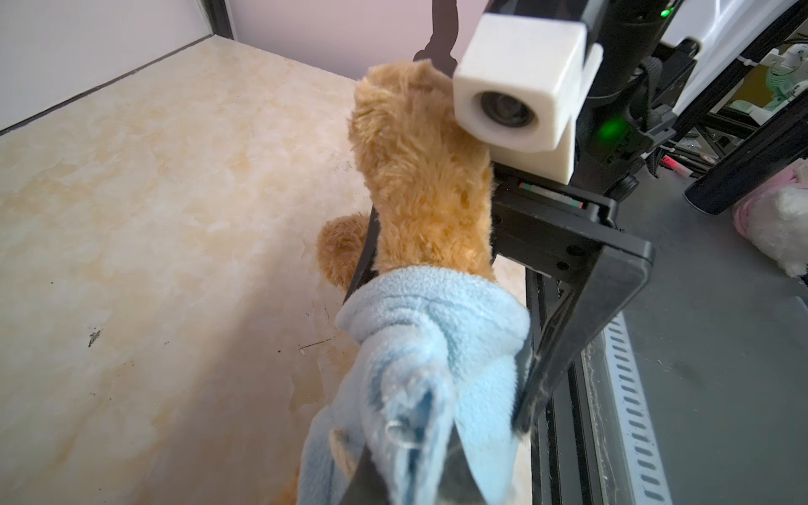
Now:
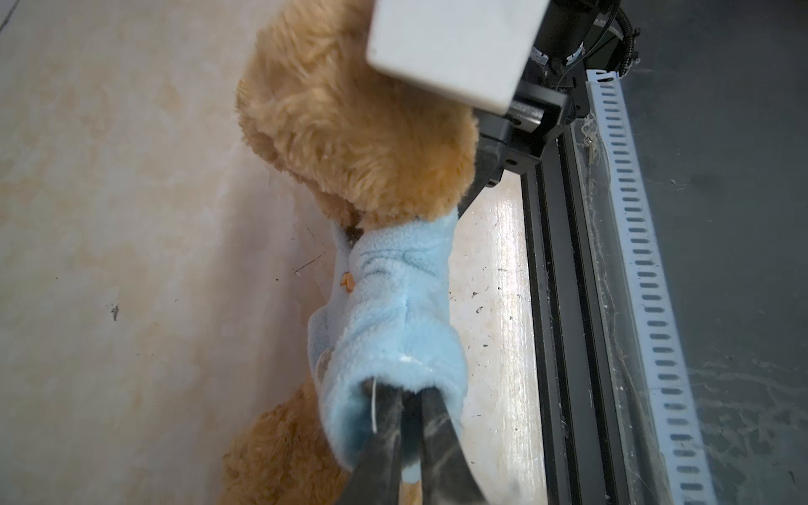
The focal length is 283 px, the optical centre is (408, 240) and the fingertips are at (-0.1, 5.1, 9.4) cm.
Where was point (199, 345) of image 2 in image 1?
[169, 402]
